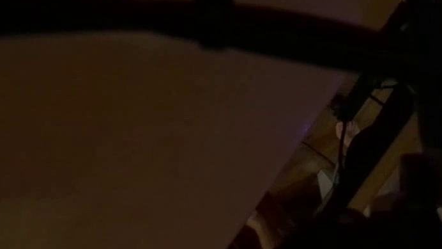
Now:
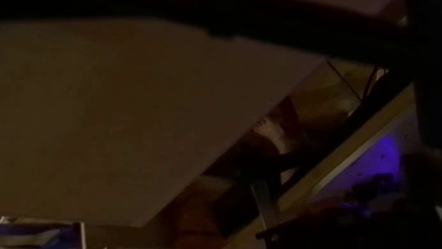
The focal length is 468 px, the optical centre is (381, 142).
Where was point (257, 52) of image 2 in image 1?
[227, 155]
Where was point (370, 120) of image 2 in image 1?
[359, 189]
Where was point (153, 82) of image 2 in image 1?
[120, 219]
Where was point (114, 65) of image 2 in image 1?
[72, 214]
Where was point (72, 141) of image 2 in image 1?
out of view
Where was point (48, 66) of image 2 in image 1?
out of view
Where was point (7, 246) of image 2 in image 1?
out of view
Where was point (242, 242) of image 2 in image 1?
out of view
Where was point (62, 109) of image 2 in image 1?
out of view
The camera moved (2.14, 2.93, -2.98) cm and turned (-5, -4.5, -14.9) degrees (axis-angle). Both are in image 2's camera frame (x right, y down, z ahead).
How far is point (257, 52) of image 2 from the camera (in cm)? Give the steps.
Match in image 1: (227, 155)
Lens distortion: small
Corrected for the turn = (227, 155) rotated by (5, 4.5, 14.9) degrees = (273, 80)
Shift in y = 80 - 52 = 28 px
Pixels from centre = 80 - 142 = -62 px
Depth = (focal length * move down - pixels from centre * move ahead) / shift = (468 * 2.93 - (-62) * (-2.98)) / 28 = (1371.24 - 184.76) / 28 = 1186.48 / 28 = 42.4 cm
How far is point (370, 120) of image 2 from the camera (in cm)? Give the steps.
Match in image 1: (359, 189)
Lens distortion: small
Corrected for the turn = (359, 189) rotated by (5, 4.5, 14.9) degrees = (389, 146)
Shift in y = 146 - 120 = 26 px
Pixels from centre = 146 - 142 = 4 px
Depth = (focal length * move down - pixels from centre * move ahead) / shift = (468 * 2.93 - 4 * (-2.98)) / 26 = (1371.24 - (-11.92)) / 26 = 1383.16 / 26 = 53.2 cm
